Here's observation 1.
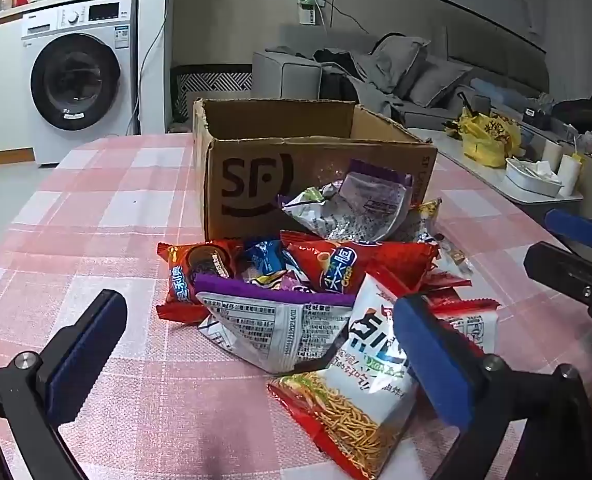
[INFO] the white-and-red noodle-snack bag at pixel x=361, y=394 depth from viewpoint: 8.0 inches
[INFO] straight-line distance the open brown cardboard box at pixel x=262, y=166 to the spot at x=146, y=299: 7.3 inches
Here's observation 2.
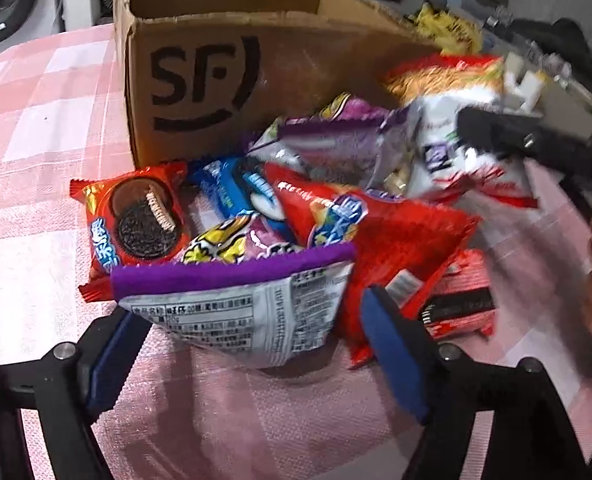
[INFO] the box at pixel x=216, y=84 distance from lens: 7.4 inches
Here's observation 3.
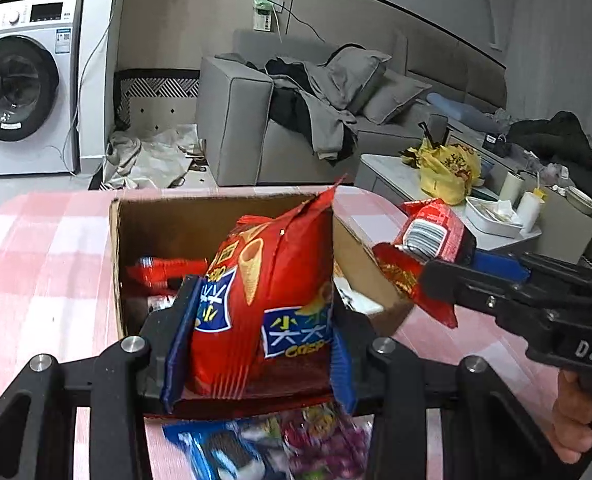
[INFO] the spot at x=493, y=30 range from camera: 135.9 inches
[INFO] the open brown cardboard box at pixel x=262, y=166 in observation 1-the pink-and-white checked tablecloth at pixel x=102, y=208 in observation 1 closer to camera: The open brown cardboard box
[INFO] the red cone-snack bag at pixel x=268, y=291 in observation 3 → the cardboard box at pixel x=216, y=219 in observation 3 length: 12.8 inches
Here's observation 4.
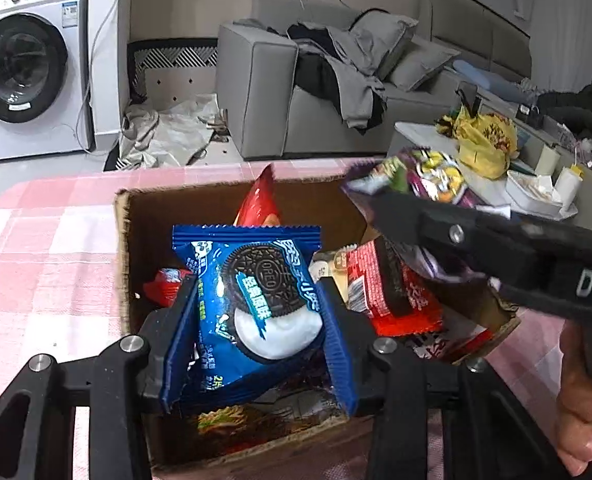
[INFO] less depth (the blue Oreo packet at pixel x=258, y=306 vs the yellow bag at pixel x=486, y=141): The blue Oreo packet
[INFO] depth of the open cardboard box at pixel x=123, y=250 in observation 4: 7.5 inches
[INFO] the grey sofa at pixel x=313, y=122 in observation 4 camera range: 72.2 inches
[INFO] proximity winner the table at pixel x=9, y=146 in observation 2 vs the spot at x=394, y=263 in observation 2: The spot at x=394, y=263 in observation 2
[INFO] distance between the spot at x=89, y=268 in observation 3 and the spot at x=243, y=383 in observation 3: 17.4 inches
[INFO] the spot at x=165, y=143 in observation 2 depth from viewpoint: 8.3 inches
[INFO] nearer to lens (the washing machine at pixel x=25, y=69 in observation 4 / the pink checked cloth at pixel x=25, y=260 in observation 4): The pink checked cloth
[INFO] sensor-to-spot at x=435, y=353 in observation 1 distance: 3.5 inches
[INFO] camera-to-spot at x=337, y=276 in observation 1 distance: 10.6 inches
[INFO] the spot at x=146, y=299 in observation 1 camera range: 12.0 inches
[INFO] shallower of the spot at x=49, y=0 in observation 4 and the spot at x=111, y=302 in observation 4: The spot at x=111, y=302 in observation 4
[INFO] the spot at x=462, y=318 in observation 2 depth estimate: 8.3 inches
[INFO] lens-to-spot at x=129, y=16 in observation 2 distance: 5.4 inches
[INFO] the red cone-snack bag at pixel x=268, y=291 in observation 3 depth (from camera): 3.4 inches
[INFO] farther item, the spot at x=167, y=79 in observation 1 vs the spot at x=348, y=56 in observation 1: The spot at x=348, y=56 in observation 1
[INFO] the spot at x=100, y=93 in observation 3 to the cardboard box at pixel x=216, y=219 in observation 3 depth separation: 47.3 inches
